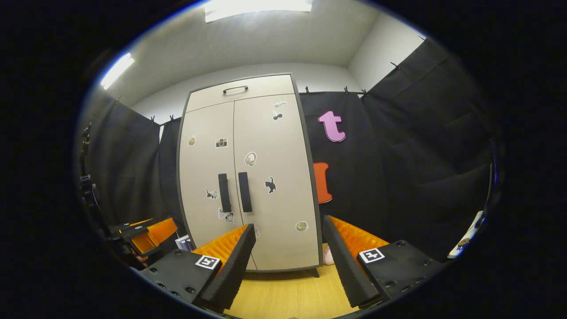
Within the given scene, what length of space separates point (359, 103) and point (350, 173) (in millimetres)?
724

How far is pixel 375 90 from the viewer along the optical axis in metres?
0.927

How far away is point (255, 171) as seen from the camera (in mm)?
497

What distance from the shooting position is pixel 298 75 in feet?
5.670

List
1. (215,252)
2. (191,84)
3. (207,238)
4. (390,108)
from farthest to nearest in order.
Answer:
(191,84), (390,108), (207,238), (215,252)

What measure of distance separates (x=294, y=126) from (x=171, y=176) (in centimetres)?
114.1

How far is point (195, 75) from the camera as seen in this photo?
1622 millimetres

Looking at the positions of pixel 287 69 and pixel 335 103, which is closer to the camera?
pixel 335 103

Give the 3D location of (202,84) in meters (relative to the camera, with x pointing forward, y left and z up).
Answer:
(1.621, 1.281, 1.396)

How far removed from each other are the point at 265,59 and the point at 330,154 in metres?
2.049

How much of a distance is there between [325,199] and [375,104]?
1.014 m

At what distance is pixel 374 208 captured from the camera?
34.53 inches

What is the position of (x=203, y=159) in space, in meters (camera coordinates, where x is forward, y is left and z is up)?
(0.499, 0.321, 0.015)

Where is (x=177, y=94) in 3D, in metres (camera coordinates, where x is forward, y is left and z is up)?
(1.564, 1.766, 1.289)

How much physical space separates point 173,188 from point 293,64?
249.9 cm

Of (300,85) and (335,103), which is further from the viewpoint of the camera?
(300,85)

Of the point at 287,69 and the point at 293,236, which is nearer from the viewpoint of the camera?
the point at 293,236

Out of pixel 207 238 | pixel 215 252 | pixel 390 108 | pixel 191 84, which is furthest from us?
pixel 191 84

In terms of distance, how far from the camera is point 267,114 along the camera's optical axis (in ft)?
1.756

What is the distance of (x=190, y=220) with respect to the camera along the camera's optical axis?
0.456 m

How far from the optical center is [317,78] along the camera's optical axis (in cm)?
172.9

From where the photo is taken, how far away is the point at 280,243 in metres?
0.450

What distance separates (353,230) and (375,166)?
1047 millimetres
